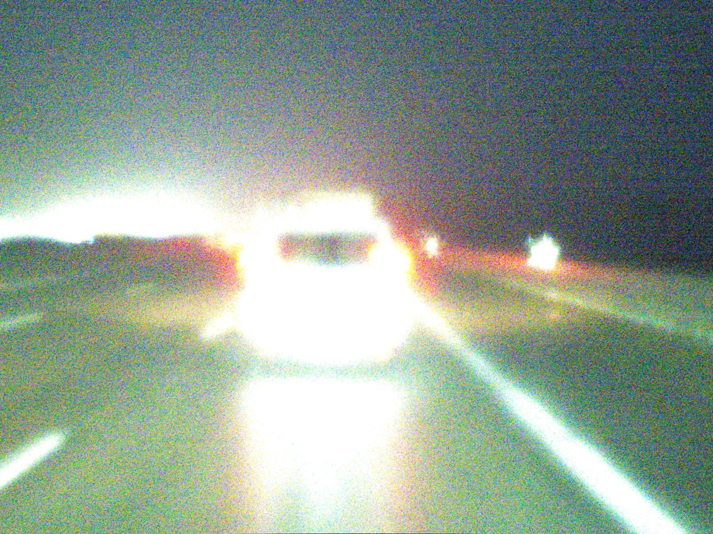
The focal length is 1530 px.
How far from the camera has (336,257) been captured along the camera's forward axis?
51.8ft

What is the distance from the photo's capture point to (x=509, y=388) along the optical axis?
1624 cm

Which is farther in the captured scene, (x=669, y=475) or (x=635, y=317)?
(x=635, y=317)

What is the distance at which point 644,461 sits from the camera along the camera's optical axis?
10.1 m

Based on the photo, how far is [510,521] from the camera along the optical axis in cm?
840

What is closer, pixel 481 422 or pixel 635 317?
pixel 481 422

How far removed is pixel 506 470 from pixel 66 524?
332 cm

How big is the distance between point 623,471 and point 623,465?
0.13m

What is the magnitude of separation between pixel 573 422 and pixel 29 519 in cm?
608

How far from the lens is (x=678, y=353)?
71.0 ft

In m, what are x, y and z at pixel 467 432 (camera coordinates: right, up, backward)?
(0.90, -1.35, -12.51)

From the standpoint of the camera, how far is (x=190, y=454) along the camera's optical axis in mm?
11071

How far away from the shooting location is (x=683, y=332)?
79.7 feet

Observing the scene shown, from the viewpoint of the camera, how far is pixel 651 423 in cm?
1298

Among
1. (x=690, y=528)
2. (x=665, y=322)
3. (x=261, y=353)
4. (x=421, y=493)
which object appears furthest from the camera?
(x=665, y=322)

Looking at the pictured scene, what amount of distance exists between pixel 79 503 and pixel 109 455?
198cm

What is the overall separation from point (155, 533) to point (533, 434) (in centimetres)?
500

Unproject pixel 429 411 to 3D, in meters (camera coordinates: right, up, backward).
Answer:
(0.65, -1.28, -13.60)

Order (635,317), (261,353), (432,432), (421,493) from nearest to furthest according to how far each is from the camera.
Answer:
(421,493) < (432,432) < (261,353) < (635,317)

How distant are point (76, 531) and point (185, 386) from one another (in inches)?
308

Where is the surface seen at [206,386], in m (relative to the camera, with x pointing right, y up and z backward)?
(-1.53, -1.21, -15.61)

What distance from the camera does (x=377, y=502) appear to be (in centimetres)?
918

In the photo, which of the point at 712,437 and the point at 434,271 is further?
the point at 434,271
